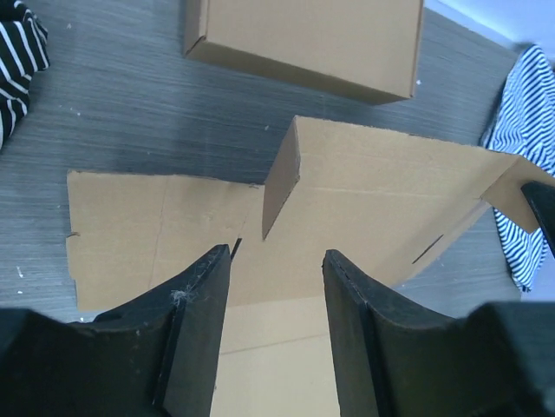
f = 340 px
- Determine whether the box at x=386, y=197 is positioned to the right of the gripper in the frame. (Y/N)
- Y
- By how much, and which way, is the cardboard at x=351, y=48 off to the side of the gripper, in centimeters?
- 7.8 cm right
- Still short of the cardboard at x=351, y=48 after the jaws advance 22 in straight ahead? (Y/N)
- N
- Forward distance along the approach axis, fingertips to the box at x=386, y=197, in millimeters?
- 124 mm
